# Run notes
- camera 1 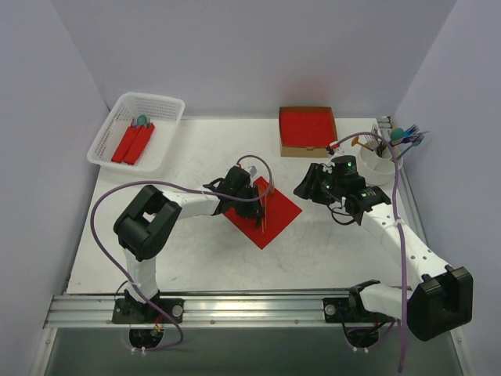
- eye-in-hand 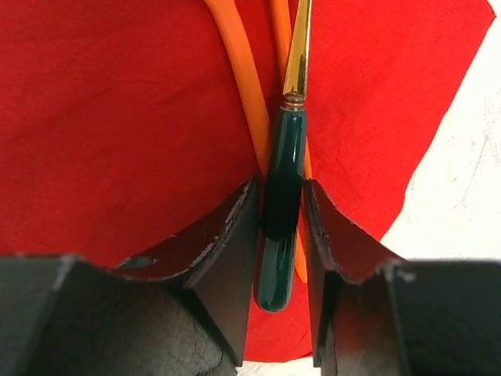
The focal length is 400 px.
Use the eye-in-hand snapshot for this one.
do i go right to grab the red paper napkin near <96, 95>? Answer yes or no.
No.
